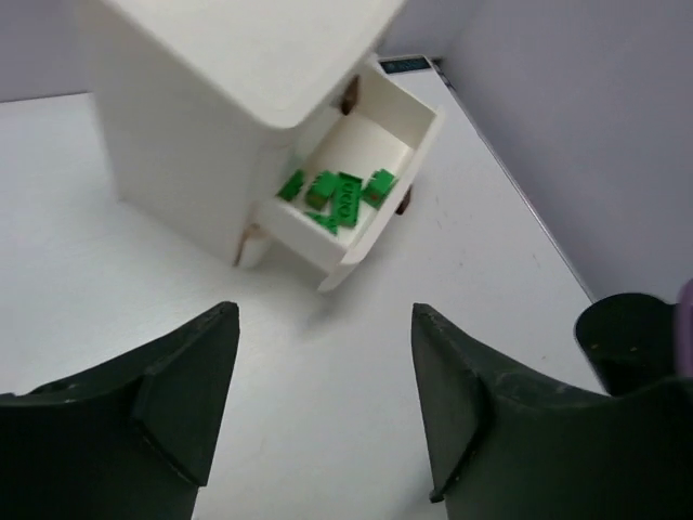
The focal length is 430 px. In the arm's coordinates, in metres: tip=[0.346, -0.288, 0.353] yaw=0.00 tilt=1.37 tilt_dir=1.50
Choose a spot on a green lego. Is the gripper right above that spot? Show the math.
Green lego: at (321, 190)
Where the gripper would land: (230, 423)
Gap right in the image ≈ 0.058 m
Gap up in the image ≈ 0.225 m
Image right, in the arm's axes = (cos(yaw), sin(yaw)) = (cos(0.00), sin(0.00)) = (1.000, 0.000)
Image up, in the arm's axes = (-sin(yaw), cos(yaw)) = (0.000, 1.000)
Move = gap right × image right + gap up × image up = 0.058 × (1.000, 0.000) + 0.225 × (0.000, 1.000) = (0.058, 0.225) m
New position = tip + move = (0.346, -0.288) + (0.058, 0.225) = (0.404, -0.063) m
Length of the move = √(0.058² + 0.225²) = 0.232 m
Lined up (within 0.02 m)? 0.232 ≥ 0.02, so no
